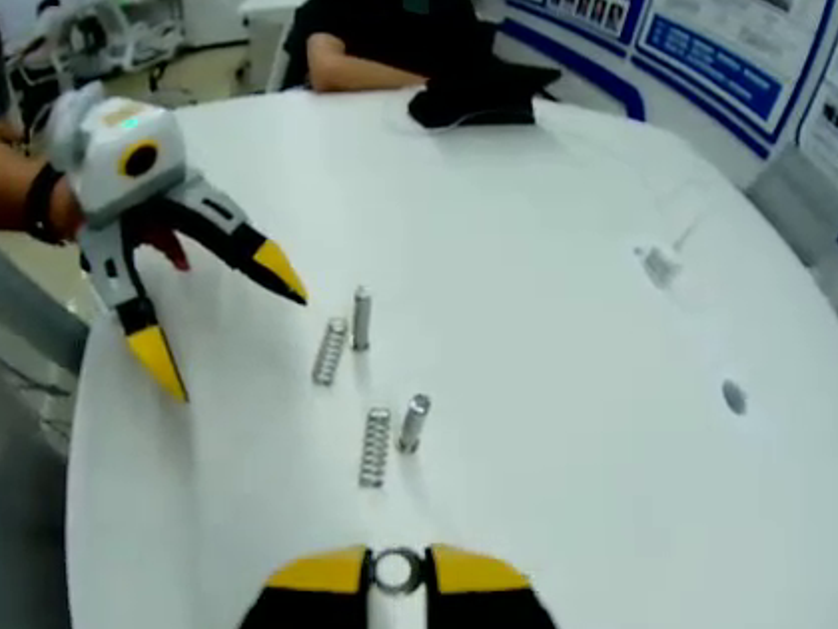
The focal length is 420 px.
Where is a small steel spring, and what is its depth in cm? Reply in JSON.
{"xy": [378, 434], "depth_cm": 27.5}
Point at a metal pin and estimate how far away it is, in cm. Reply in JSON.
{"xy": [418, 410], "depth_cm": 22.9}
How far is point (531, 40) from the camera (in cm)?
277.2
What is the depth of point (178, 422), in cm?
26.2
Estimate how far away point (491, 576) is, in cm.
8.3
